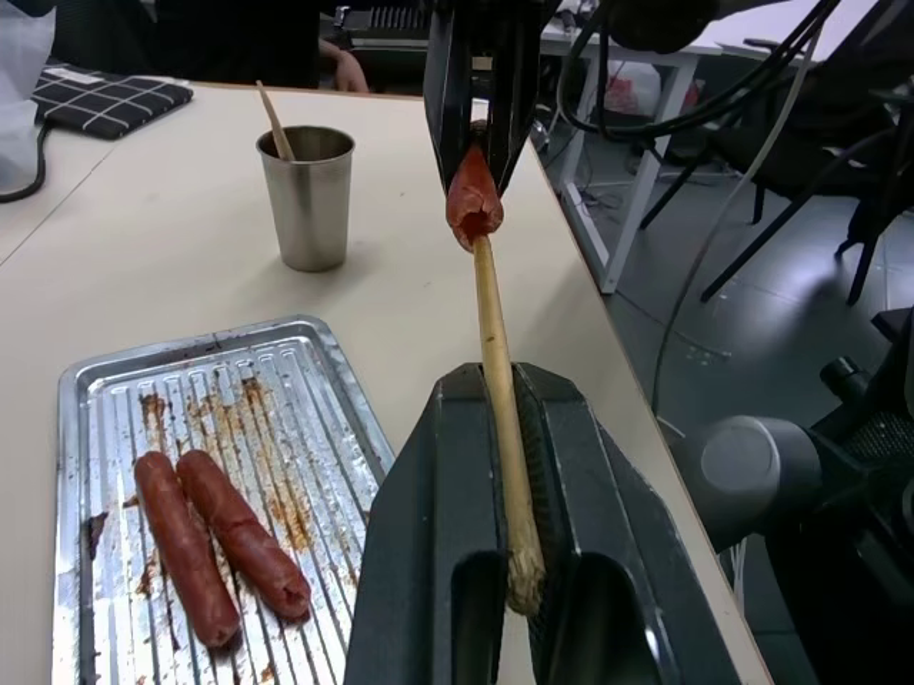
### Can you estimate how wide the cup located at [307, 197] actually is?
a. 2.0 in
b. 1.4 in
a. 2.0 in

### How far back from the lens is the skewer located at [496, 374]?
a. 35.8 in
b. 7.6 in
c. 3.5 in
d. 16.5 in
c. 3.5 in

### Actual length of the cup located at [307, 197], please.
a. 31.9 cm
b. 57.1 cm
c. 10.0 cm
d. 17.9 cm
c. 10.0 cm

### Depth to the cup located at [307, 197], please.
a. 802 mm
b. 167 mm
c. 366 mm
c. 366 mm

